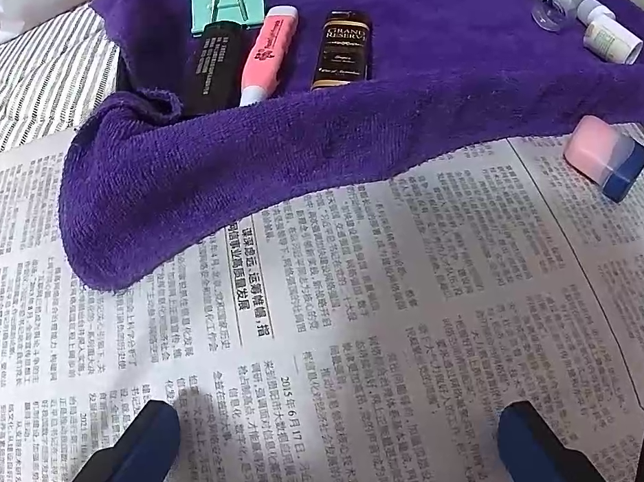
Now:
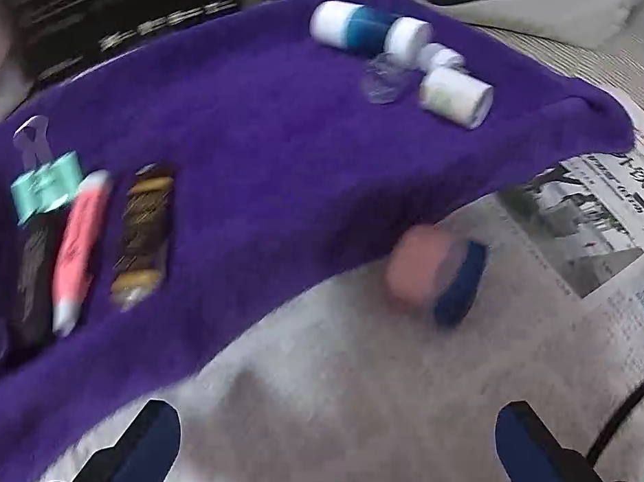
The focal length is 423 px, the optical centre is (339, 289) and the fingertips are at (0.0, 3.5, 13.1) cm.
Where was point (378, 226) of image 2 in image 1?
[558, 110]
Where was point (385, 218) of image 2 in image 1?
[562, 107]
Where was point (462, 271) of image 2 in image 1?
[628, 161]
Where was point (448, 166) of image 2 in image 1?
[611, 83]
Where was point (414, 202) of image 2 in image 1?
[585, 103]
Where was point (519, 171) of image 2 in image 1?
out of view
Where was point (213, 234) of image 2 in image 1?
[412, 72]
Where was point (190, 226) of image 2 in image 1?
[387, 63]
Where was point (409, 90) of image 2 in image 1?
[570, 28]
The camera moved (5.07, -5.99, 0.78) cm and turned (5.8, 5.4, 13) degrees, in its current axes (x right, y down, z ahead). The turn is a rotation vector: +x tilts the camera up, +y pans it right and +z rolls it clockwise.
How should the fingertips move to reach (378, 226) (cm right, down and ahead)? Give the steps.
Same point in image 1: (558, 110)
Lens distortion: too large to triangulate
Depth by eye ≈ 16.0 cm
Right of the camera = (x − centre x) × depth ÷ focal length = (378 − 339) × 16.0 ÷ 423 = 1.5 cm
Down from the camera = (y − centre y) × depth ÷ focal length = (226 − 289) × 16.0 ÷ 423 = -2.4 cm
Offset = (right, down, depth) − fingertips = (1.5, -2.4, 16.0) − (0.0, 3.5, 13.1) = (1.5, -5.9, 2.9) cm
Between the fingers? no
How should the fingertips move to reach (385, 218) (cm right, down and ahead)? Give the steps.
Same point in image 1: (562, 107)
Lens distortion: too large to triangulate
Depth by eye ≈ 16.0 cm
Right of the camera = (x − centre x) × depth ÷ focal length = (385 − 339) × 16.0 ÷ 423 = 1.7 cm
Down from the camera = (y − centre y) × depth ÷ focal length = (218 − 289) × 16.0 ÷ 423 = -2.7 cm
Offset = (right, down, depth) − fingertips = (1.7, -2.7, 16.0) − (0.0, 3.5, 13.1) = (1.7, -6.2, 2.9) cm
Between the fingers? no
